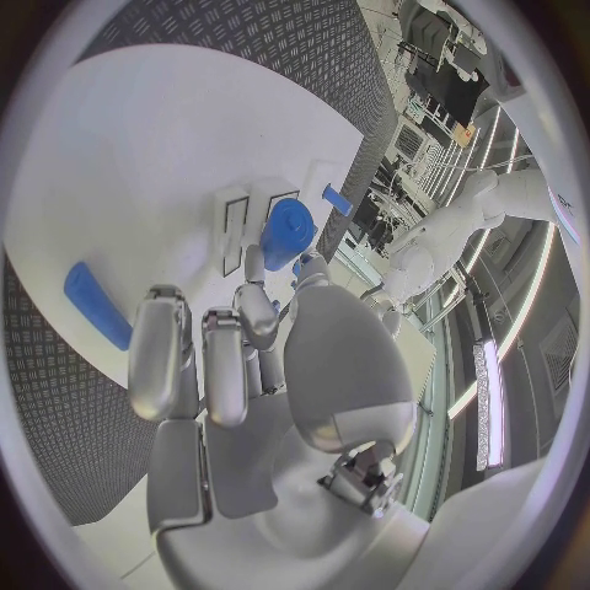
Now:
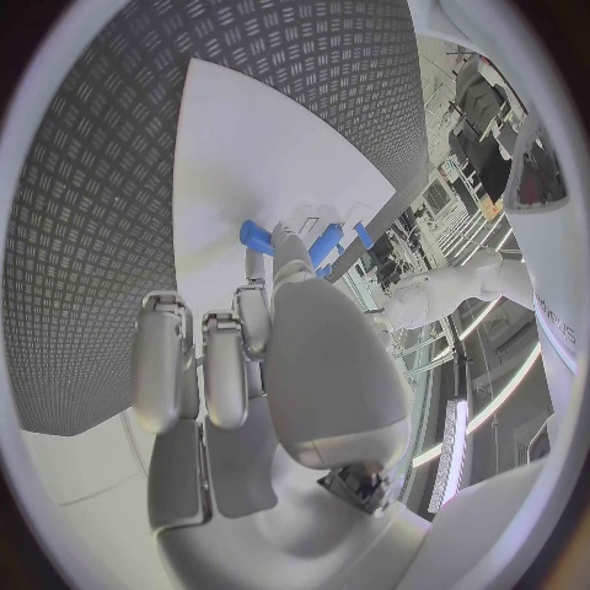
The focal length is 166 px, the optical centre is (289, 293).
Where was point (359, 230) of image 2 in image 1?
[331, 197]
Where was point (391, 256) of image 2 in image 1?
[379, 216]
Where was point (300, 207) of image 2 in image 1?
[214, 192]
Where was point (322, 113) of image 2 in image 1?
[179, 38]
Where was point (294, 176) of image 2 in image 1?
[173, 150]
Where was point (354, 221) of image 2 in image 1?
[320, 187]
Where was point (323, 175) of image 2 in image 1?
[231, 128]
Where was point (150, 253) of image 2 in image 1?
[51, 344]
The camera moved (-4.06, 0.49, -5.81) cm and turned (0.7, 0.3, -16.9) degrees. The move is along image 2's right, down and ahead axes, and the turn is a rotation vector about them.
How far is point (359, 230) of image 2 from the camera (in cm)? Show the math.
In image 1: (331, 197)
Lens distortion: too large to triangulate
Depth by eye: about 27.0 cm
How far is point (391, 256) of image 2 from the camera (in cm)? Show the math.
In image 1: (379, 216)
Lens distortion: too large to triangulate
Depth by eye: about 160.3 cm
